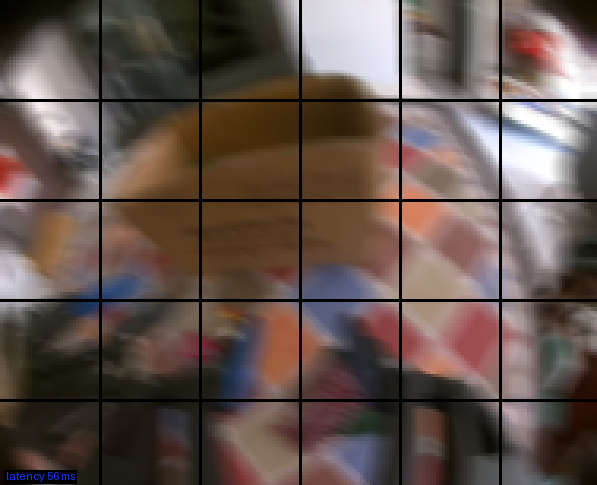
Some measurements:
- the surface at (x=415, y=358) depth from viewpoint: 18.3cm
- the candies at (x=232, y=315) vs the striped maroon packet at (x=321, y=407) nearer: the striped maroon packet
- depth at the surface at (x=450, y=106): 153.0cm
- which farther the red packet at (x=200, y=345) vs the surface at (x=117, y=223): the surface at (x=117, y=223)
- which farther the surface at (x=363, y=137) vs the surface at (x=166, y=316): the surface at (x=363, y=137)
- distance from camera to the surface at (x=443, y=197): 25.5cm
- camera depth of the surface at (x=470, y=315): 18.6cm
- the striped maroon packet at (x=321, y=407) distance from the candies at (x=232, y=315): 13.0cm
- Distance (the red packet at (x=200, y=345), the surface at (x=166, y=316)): 11.2cm
